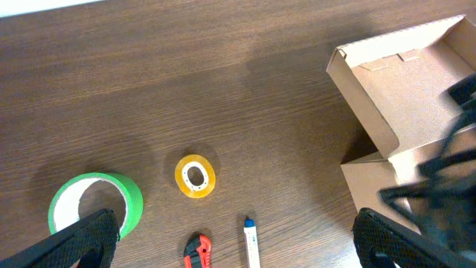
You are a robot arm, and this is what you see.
Compared with the left side of the image, does the right side show less or more of the green tape? Answer: less
Suppose two grippers wait at opposite side edges of the image. Which one, right or left, has the shorter reach to the green tape? Answer: left
